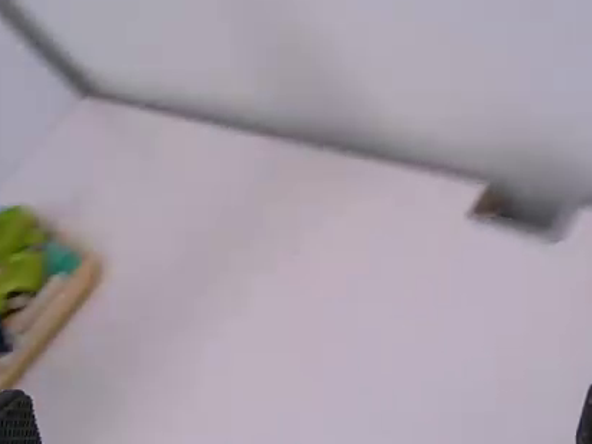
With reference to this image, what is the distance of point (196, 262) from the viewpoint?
1.654ft

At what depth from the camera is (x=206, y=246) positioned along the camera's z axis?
51.2 cm

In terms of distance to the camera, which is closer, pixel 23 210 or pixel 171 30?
pixel 171 30

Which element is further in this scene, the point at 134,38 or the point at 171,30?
the point at 134,38

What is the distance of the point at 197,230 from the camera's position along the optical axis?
1.745 ft

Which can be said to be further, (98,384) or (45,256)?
(45,256)

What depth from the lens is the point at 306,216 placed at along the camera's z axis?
47.1cm

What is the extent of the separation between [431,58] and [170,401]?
0.305 metres

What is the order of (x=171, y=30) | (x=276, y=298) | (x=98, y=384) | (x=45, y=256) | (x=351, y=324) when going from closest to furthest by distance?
1. (x=351, y=324)
2. (x=276, y=298)
3. (x=98, y=384)
4. (x=171, y=30)
5. (x=45, y=256)

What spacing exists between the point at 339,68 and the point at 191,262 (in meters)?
0.213

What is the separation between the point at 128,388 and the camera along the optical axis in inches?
17.70

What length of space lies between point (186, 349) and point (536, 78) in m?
0.315

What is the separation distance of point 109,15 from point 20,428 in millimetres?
626

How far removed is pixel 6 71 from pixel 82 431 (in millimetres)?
588

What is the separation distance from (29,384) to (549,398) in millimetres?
441

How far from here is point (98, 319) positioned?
0.524 metres

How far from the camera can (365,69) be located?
416mm

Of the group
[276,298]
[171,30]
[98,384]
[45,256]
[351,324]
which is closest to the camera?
[351,324]

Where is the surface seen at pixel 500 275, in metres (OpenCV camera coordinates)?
(0.128, 0.033, 0.351)

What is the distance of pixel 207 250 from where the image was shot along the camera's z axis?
0.506 m

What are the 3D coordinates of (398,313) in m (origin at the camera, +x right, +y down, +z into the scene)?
(0.067, 0.060, 0.370)

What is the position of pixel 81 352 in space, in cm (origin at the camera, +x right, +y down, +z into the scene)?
(-19.2, 11.7, 50.7)

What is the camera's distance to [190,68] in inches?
24.22
